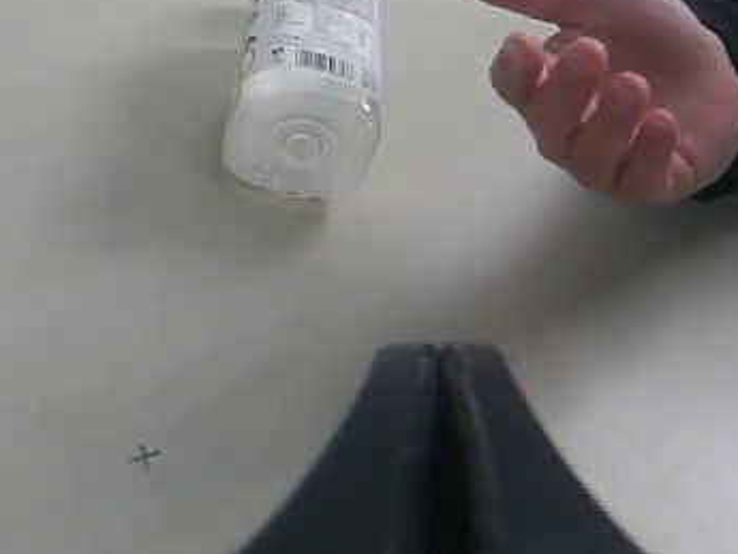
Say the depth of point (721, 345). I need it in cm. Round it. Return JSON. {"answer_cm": 47}
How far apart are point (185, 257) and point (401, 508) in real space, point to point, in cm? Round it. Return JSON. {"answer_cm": 34}
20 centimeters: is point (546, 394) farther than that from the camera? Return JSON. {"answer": true}
